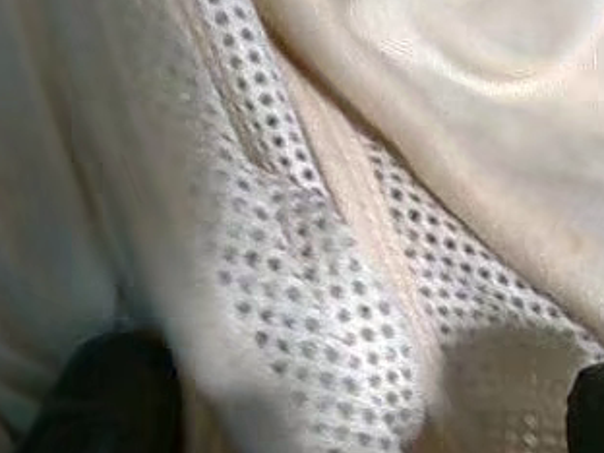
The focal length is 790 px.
Q1. Give me the depth of the spot at <57, 386>.
A1. about 8.3 cm

Q2. Could you estimate how far the spot at <442, 163> is from the camera?
A2. about 10.9 cm

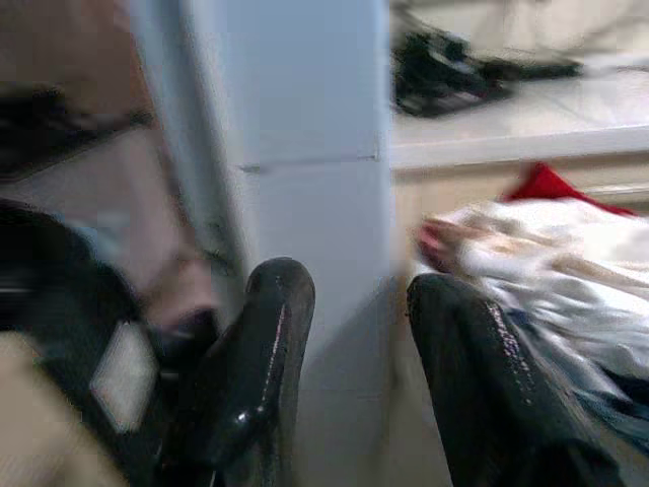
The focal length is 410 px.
Q3. Give me the depth of the spot at <558, 365>.
A3. about 29.9 cm

Q4. Could you estimate how far the spot at <48, 434> is from the camera?
A4. about 20.3 cm

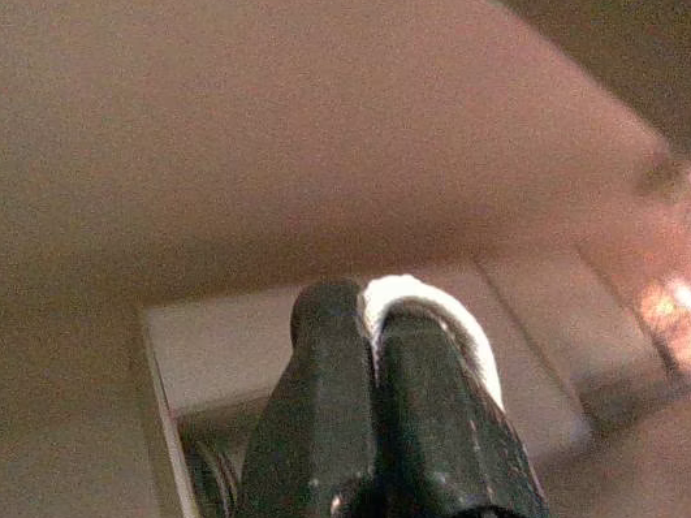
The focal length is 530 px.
Q5. Give me the depth of the spot at <359, 298>.
A5. about 8.3 cm

Q6. Could you estimate how far the spot at <410, 417> is from the camera?
A6. about 6.3 cm

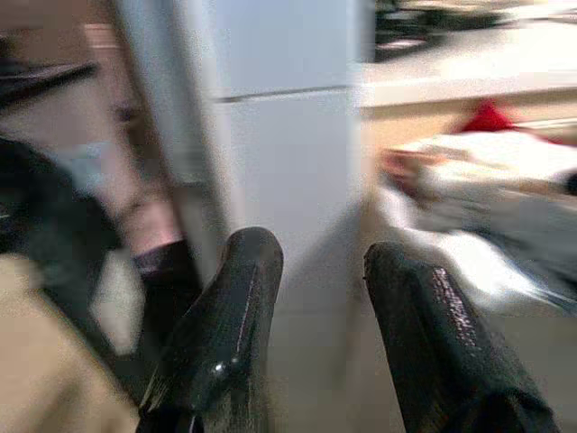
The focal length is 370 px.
Q7. Give me the depth of the spot at <213, 249>.
A7. about 41.3 cm

Q8. Could you estimate how far the spot at <436, 126> is from the camera?
A8. about 60.8 cm

